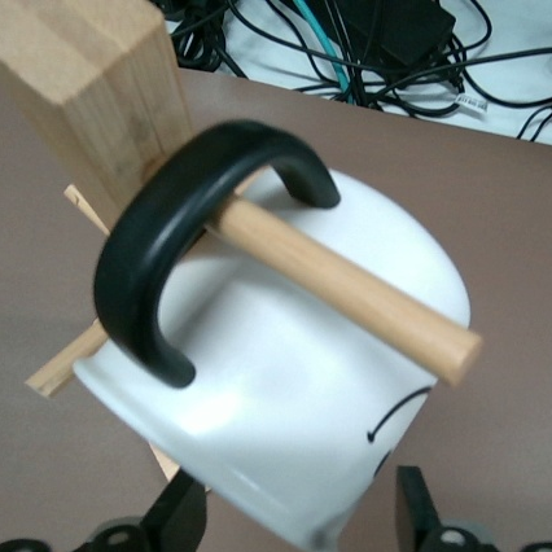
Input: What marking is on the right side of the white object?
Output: thin black curved lines
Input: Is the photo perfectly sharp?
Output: No, the image is slightly soft and blurry.
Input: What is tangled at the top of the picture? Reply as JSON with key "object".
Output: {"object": "cables"}
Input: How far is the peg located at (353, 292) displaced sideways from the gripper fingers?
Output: Right 1.5 cm
